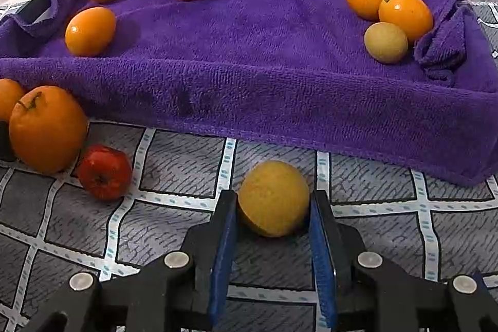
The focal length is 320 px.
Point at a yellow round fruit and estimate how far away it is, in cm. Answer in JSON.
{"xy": [274, 194], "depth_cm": 10.7}
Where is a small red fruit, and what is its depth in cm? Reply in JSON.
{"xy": [106, 173], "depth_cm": 11.8}
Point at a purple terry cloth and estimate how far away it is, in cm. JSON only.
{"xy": [245, 38], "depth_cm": 19.1}
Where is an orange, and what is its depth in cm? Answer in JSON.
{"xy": [49, 124], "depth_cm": 11.5}
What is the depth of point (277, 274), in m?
0.10
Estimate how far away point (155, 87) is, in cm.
13.3
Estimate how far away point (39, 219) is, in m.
0.12
